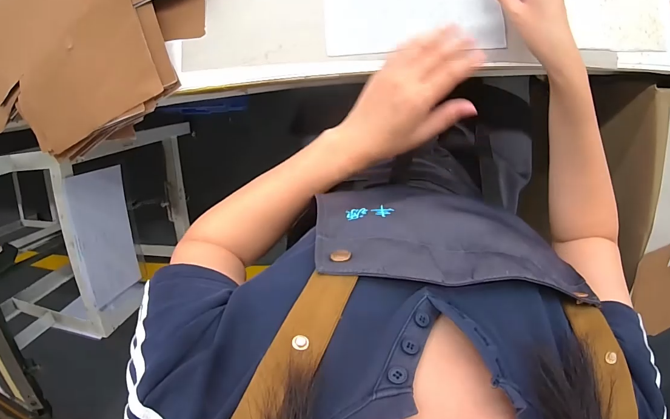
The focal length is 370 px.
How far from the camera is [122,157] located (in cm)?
76.9

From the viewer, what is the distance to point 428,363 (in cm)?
21.7

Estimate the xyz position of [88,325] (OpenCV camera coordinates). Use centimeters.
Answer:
(-53.0, 27.5, 65.6)

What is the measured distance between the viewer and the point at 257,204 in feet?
1.279

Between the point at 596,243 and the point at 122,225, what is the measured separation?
888mm

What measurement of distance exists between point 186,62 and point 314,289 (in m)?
0.317

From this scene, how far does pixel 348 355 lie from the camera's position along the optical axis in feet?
0.700

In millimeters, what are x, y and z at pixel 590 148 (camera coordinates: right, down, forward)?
(259, -52, 312)

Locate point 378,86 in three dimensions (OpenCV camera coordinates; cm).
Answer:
(4.2, -11.8, 34.2)

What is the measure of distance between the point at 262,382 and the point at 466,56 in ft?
1.046

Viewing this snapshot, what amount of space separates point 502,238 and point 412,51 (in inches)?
7.61

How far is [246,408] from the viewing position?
184 mm

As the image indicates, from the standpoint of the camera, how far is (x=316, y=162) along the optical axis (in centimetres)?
37.4

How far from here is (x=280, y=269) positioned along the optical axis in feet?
0.897

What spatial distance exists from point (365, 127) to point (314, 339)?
20.6cm

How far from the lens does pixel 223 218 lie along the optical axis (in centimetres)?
39.0

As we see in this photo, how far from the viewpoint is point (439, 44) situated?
0.323 meters
